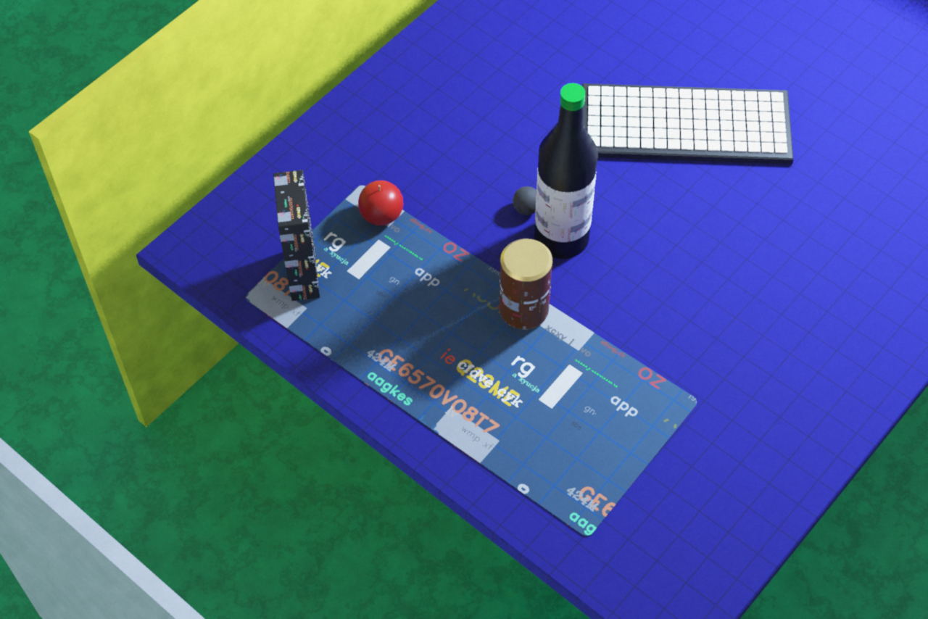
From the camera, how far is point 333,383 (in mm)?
2019

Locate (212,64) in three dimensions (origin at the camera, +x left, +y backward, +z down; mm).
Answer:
(367, -2265, -358)

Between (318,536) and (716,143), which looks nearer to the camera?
(716,143)

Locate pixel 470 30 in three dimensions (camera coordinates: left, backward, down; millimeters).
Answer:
(-10, -2355, -425)

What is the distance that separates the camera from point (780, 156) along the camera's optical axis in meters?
2.200

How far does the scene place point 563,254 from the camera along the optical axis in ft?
6.934

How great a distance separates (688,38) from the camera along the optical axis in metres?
2.342

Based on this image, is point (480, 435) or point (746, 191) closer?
point (480, 435)

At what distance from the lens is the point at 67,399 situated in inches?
108.29

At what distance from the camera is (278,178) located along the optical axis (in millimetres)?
1985

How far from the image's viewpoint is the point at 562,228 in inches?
81.27

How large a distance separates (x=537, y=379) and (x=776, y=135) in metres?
0.529

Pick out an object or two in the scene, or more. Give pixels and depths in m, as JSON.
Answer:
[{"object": "can", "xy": [525, 283], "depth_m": 1.964}, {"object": "bottle", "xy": [566, 180], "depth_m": 1.976}]

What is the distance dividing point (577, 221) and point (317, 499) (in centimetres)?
83.3

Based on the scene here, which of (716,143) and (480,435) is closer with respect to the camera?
(480,435)

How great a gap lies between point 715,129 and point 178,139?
789mm

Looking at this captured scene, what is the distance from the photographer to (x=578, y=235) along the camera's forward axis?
2.085m

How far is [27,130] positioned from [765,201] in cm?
159.5
